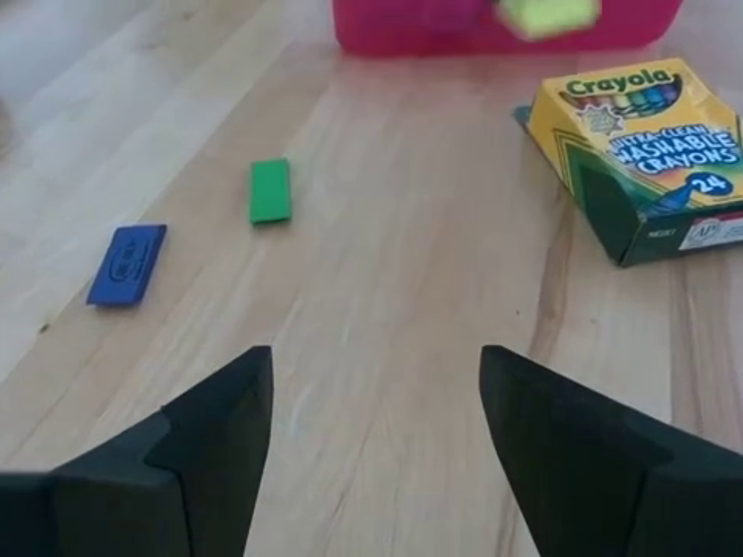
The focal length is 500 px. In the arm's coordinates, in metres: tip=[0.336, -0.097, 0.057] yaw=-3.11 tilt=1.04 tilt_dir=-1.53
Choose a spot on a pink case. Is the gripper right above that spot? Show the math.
Pink case: at (386, 28)
Where the gripper would land: (371, 473)
Gap right in the picture ≈ 0.021 m
Gap up in the picture ≈ 0.262 m
Picture right, in the arm's axes = (cos(yaw), sin(yaw)) = (cos(-3.11), sin(-3.11)) = (-1.000, -0.032)
Picture up, in the arm's axes = (-sin(yaw), cos(yaw)) = (0.032, -1.000)
Move = gap right * picture right + gap up * picture up = 0.021 * (-1.000, -0.032) + 0.262 * (0.032, -1.000) = (-0.013, -0.263) m
Goal = tip + move = (0.336, -0.097) + (-0.013, -0.263) = (0.323, -0.360) m
Length of the move = sqrt((-0.013)^2 + (-0.263)^2) = 0.263 m
Lined up (within 0.02 m)? 0.263 >= 0.02, so no
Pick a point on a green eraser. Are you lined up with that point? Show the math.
Green eraser: at (270, 170)
Where the gripper would land: (371, 473)
Gap right in the picture ≈ -0.043 m
Gap up in the picture ≈ 0.149 m
Picture right, in the arm's axes = (cos(yaw), sin(yaw)) = (cos(-3.11), sin(-3.11)) = (-1.000, -0.032)
Picture up, in the arm's axes = (-sin(yaw), cos(yaw)) = (0.032, -1.000)
Move = gap right * picture right + gap up * picture up = -0.043 * (-1.000, -0.032) + 0.149 * (0.032, -1.000) = (0.048, -0.148) m
Goal = tip + move = (0.336, -0.097) + (0.048, -0.148) = (0.384, -0.245) m
Length of the move = sqrt(0.048^2 + (-0.148)^2) = 0.156 m
Lined up (within 0.02 m)? 0.156 >= 0.02, so no
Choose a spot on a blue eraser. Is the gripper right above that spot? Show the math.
Blue eraser: at (121, 280)
Where the gripper would land: (371, 473)
Gap right in the picture ≈ -0.101 m
Gap up in the picture ≈ 0.081 m
Picture right, in the arm's axes = (cos(yaw), sin(yaw)) = (cos(-3.11), sin(-3.11)) = (-1.000, -0.032)
Picture up, in the arm's axes = (-sin(yaw), cos(yaw)) = (0.032, -1.000)
Move = gap right * picture right + gap up * picture up = -0.101 * (-1.000, -0.032) + 0.081 * (0.032, -1.000) = (0.104, -0.078) m
Goal = tip + move = (0.336, -0.097) + (0.104, -0.078) = (0.440, -0.175) m
Length of the move = sqrt(0.104^2 + (-0.078)^2) = 0.130 m
Lined up (within 0.02 m)? 0.130 >= 0.02, so no
